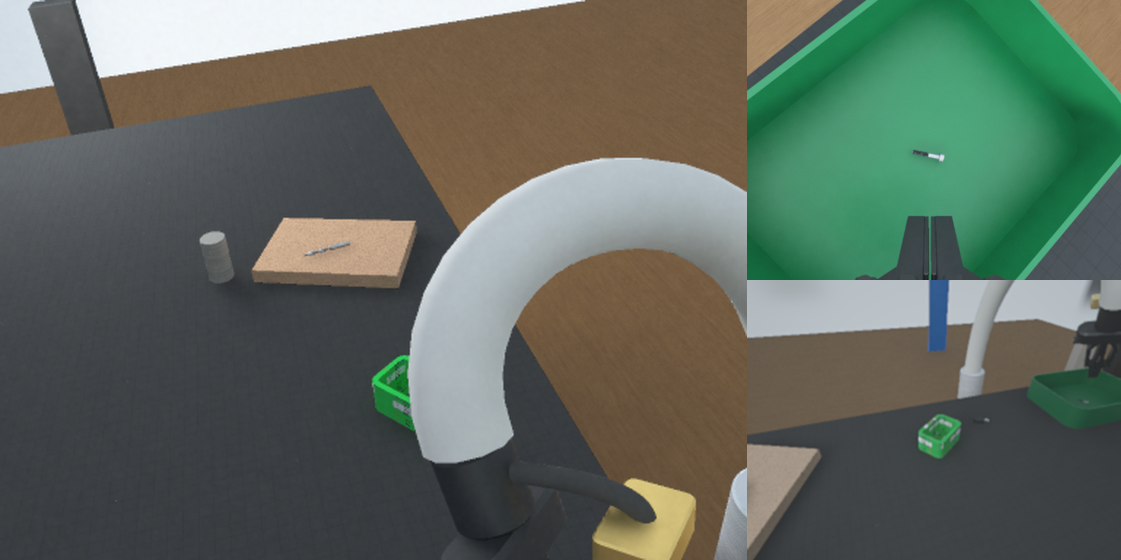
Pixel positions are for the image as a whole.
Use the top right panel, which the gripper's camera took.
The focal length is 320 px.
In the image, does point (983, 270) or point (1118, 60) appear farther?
point (1118, 60)

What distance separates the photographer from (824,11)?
112.9 cm

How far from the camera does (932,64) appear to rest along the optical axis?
0.283 meters

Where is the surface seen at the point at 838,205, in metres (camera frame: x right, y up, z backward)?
(-0.075, -0.051, -0.251)

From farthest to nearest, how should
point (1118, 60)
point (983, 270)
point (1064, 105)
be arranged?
point (1118, 60)
point (1064, 105)
point (983, 270)

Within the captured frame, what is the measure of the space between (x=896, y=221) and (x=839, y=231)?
0.147 feet

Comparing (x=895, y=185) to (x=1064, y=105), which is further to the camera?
(x=1064, y=105)

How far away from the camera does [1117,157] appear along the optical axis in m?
0.242

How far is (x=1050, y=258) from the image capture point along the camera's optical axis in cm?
28.5

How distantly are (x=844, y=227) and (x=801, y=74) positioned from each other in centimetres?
11.9

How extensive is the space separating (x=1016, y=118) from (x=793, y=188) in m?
0.196

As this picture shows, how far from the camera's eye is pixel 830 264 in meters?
0.244

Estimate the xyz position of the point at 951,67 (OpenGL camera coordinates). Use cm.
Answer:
(1.6, 6.4, -28.7)

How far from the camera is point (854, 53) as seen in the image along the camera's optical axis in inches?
10.54

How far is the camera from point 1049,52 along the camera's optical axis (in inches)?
10.56

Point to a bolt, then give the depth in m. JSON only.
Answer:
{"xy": [931, 155], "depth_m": 0.266}

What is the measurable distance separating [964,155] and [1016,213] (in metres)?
0.068

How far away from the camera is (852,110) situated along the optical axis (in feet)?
0.865

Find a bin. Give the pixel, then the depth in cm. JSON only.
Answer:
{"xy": [887, 95], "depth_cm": 27.1}
